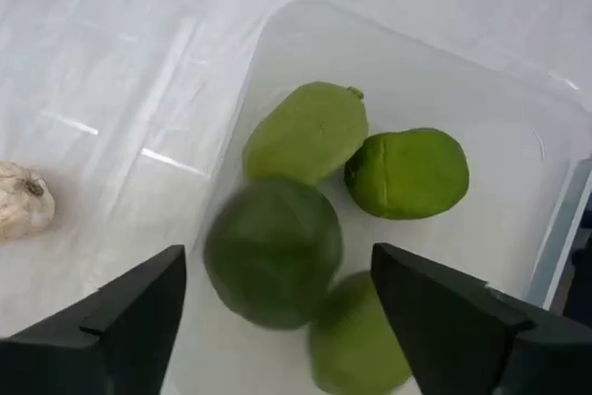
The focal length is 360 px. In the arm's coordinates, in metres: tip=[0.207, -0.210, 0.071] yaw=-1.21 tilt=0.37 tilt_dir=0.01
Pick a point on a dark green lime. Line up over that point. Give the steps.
Dark green lime: pixel (273, 252)
Spot straight below the gripper: (270, 258)
Error right in the image ≈ 0.002 m
Error up in the image ≈ 0.002 m
Image right, in the arm's axes = (cos(yaw), sin(yaw)) = (cos(-1.21), sin(-1.21)) = (0.353, -0.936)
Image up, in the arm's axes = (-sin(yaw), cos(yaw)) = (0.936, 0.353)
Move = error right · image right + error up · image up = 0.002 · (0.353, -0.936) + 0.002 · (0.936, 0.353) = (0.003, -0.001) m
New position = tip + move = (0.207, -0.210) + (0.003, -0.001) = (0.210, -0.211) m
Length of the move = √(0.003² + (-0.001)²) = 0.003 m
Lined up to begin with (within 0.02 m)? 0.003 < 0.02, so yes
